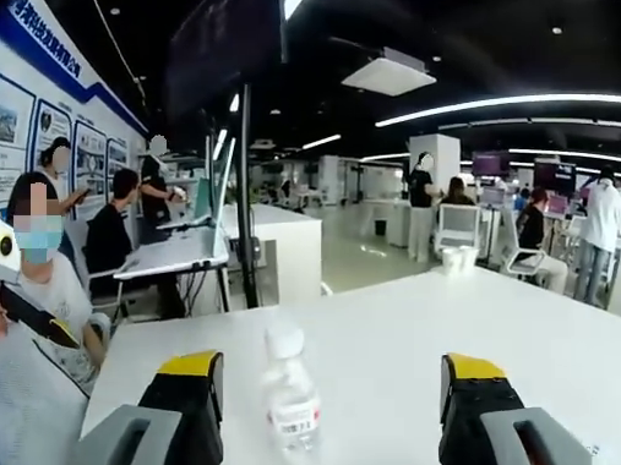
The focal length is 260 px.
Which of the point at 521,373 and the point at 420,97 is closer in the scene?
the point at 521,373

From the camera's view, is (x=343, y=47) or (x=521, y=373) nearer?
(x=521, y=373)

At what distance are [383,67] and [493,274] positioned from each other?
268.2cm

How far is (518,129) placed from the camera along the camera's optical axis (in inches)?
143.93

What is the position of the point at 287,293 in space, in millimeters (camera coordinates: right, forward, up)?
(-192, 2059, -491)

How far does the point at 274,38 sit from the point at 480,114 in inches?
209.67

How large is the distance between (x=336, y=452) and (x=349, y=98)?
4647 mm

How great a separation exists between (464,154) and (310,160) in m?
3.63

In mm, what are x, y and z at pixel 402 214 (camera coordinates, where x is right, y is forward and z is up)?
(1525, 4116, 307)

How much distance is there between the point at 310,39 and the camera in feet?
7.61

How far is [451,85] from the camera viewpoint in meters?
2.95

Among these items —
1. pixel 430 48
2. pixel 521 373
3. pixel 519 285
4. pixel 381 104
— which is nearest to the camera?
pixel 521 373

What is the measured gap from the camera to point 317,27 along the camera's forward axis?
2.08m

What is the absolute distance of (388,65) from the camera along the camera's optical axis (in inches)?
93.93

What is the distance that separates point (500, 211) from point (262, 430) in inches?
128.23

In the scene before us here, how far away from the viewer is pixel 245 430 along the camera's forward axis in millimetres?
254

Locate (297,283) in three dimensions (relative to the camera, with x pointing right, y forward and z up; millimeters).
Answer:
(-111, 2072, -412)

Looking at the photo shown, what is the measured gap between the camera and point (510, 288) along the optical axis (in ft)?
2.09

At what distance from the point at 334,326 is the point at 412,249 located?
3291 millimetres

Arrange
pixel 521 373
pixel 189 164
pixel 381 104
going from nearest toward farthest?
pixel 521 373 → pixel 381 104 → pixel 189 164

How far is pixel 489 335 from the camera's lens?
41.9cm

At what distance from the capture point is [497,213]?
266.0 cm

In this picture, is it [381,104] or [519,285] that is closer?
[519,285]
